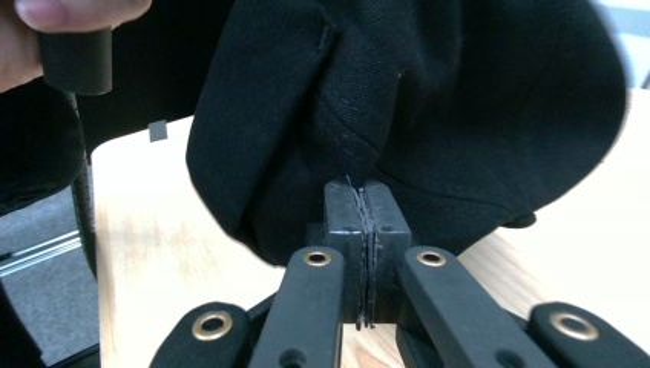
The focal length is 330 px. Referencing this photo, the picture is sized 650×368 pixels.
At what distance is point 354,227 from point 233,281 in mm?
174

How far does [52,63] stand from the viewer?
0.13m

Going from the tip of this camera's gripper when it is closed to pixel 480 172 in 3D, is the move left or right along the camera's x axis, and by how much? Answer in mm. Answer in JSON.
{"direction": "right", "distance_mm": 58}

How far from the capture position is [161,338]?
0.20m

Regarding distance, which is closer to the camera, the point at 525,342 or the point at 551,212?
the point at 525,342

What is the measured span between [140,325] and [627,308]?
0.959 ft

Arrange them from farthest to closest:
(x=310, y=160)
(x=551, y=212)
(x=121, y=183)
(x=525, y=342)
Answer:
(x=121, y=183) → (x=551, y=212) → (x=310, y=160) → (x=525, y=342)

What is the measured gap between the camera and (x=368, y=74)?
0.09 metres

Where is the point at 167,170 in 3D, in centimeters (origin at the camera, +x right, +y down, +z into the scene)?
(-15.9, -1.3, 33.8)

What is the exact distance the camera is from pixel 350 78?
9.0 cm

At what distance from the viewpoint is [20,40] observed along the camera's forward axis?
0.13 meters

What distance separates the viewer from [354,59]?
9.0 cm

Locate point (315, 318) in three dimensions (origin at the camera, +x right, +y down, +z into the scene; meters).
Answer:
(-0.001, 0.021, 0.052)

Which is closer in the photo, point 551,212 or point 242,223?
point 242,223

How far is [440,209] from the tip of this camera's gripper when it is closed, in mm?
37

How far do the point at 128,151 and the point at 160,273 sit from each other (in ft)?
0.66

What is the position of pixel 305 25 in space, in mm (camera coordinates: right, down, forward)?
(-5, -43, 91)

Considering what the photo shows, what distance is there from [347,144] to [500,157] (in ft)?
0.28

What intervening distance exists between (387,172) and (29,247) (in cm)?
146.2

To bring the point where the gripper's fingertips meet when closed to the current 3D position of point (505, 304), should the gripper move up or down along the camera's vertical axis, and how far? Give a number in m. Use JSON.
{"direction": "down", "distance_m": 0.067}

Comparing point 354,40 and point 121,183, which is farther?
point 121,183

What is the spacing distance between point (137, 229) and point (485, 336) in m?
0.29

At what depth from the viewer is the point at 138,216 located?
0.29 metres

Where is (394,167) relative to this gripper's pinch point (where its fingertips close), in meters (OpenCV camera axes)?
(0.016, -0.012, 0.006)

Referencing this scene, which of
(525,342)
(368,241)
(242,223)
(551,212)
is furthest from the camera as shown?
(551,212)

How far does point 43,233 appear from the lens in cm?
118.1

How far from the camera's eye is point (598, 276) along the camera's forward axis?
0.21 m
